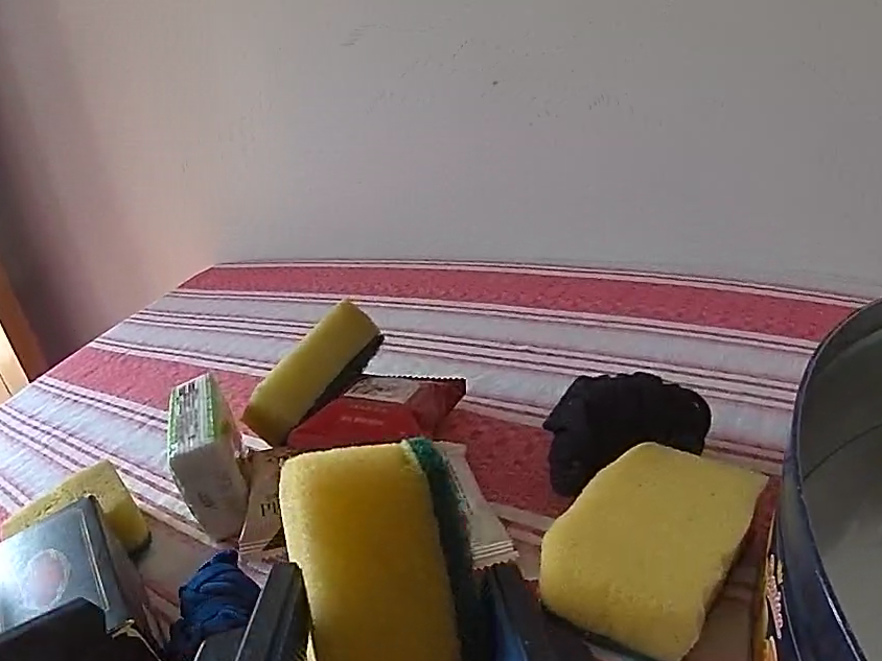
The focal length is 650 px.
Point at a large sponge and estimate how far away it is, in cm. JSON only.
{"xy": [362, 527], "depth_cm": 10.5}
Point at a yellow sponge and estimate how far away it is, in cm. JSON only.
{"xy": [634, 561], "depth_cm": 17.2}
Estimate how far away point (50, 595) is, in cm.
18.4
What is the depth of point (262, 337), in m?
0.458
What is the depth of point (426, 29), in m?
0.406
